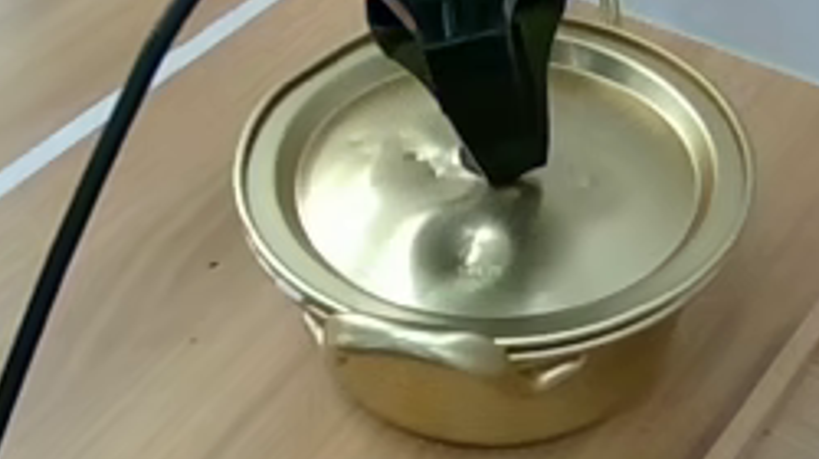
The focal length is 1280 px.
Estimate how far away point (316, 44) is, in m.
0.591
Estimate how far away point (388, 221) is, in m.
0.402
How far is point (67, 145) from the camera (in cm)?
53.6
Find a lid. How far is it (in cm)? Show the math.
Location: (368, 214)
Opposite edges: (242, 214), (748, 166)
Size in pixels = √((748 - 242)² + (214 - 166)²) = 508 px
Actual size ≈ 16.5 cm
Depth = focal length × actual size / size in pixels = 1280 × 16.5 / 508 = 41.6 cm
